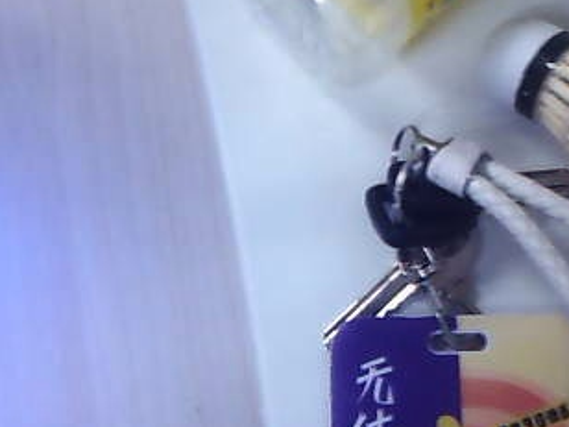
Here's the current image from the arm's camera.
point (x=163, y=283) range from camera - 29.7 cm
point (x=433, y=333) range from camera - 22.9 cm
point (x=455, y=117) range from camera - 24.5 cm
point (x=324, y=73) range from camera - 24.5 cm
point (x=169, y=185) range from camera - 30.4 cm
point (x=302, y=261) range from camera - 23.9 cm
